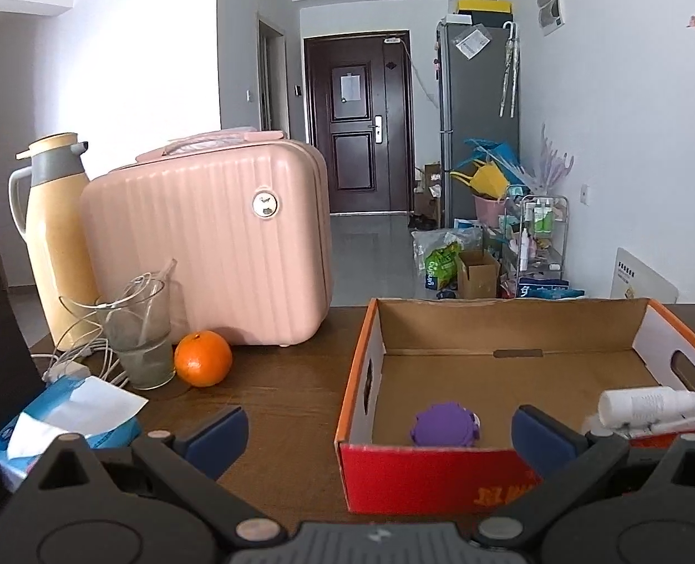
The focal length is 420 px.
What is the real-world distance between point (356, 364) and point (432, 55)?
15.127ft

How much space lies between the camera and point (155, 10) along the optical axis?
2.210 m

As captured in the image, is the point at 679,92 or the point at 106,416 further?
the point at 679,92

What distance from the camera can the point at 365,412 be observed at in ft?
1.034

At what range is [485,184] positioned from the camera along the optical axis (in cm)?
248.6

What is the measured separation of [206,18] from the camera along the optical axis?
2219 millimetres

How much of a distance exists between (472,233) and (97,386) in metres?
2.576

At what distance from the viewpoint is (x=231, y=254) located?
0.441 m

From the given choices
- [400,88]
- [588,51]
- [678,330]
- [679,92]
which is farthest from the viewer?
[400,88]

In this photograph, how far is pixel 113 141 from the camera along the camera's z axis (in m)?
2.579

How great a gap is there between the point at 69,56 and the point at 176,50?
1.092 metres

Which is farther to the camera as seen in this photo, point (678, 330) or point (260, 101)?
point (260, 101)

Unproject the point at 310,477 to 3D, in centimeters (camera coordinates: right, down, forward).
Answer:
(-3.1, 15.2, 29.9)

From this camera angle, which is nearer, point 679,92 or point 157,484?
point 157,484

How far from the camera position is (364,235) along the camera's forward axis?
4020 millimetres

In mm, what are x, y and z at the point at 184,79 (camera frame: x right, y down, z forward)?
(-1104, -1356, 2385)

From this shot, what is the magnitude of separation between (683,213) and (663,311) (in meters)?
0.855

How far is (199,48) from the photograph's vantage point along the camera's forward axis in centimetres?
230.0

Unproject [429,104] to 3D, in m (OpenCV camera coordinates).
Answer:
(0.881, -1.993, 4.282)

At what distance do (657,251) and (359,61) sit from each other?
4.051 meters

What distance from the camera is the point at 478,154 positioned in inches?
101.41

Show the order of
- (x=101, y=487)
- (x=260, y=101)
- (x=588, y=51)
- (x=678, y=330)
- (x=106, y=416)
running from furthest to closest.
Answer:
1. (x=260, y=101)
2. (x=588, y=51)
3. (x=678, y=330)
4. (x=106, y=416)
5. (x=101, y=487)

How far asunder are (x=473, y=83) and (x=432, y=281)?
1.461 m
